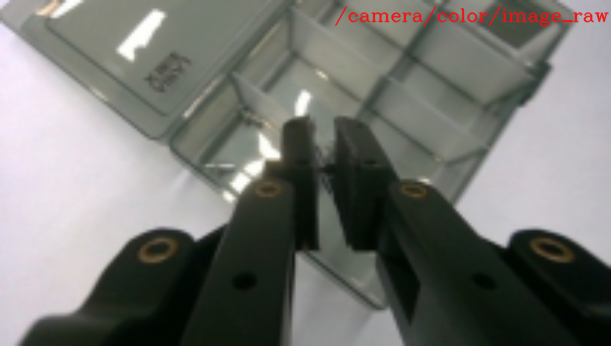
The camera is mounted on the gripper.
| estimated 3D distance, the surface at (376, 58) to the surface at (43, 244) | 9.1 in |
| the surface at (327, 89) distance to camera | 8.0 in |
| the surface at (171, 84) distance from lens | 7.0 in |
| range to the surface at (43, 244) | 6.9 in |
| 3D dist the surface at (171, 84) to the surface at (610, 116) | 11.4 in |
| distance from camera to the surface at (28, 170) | 7.1 in |
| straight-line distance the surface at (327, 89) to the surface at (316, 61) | 0.8 in |
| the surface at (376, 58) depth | 8.3 in |
